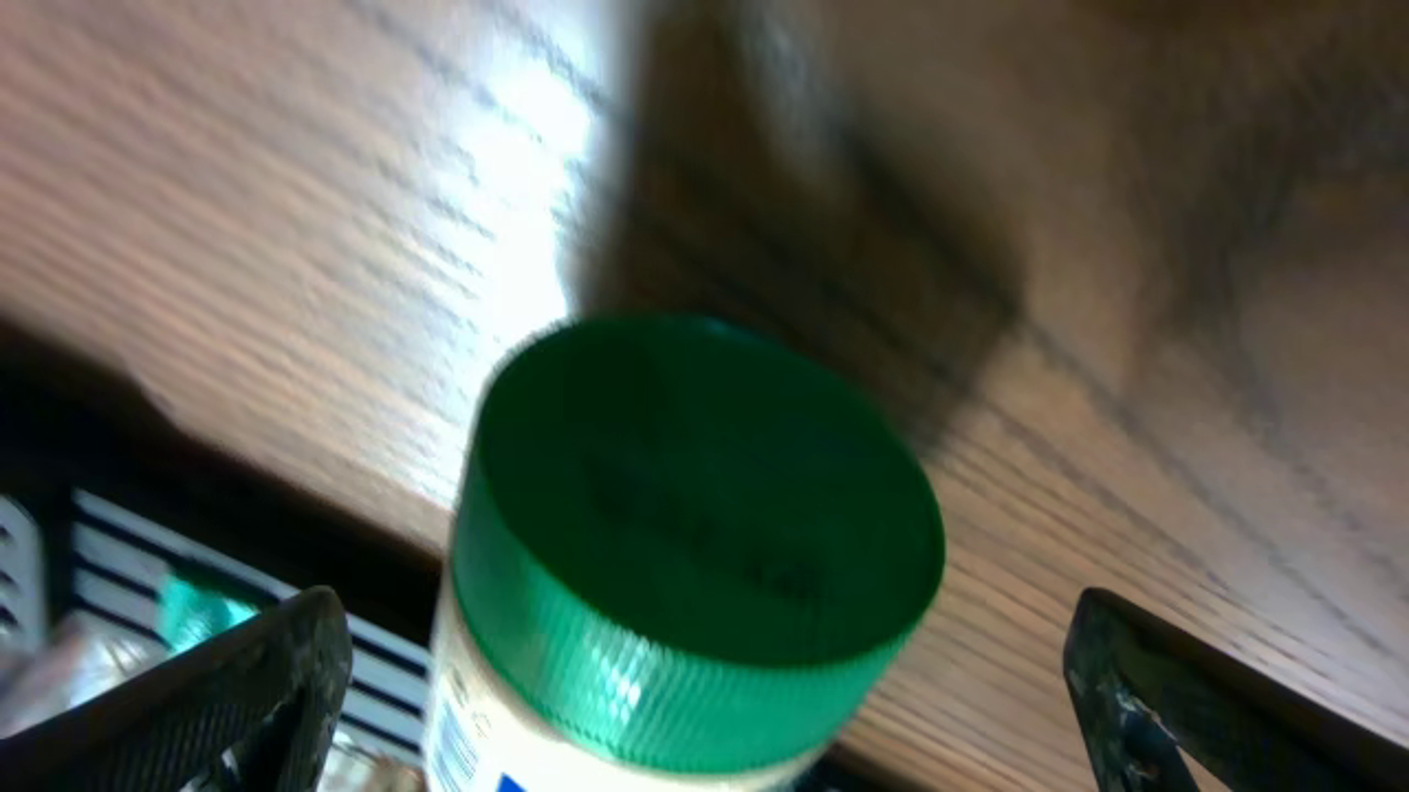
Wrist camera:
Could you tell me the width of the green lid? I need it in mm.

56 millimeters

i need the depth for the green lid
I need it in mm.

83 millimeters

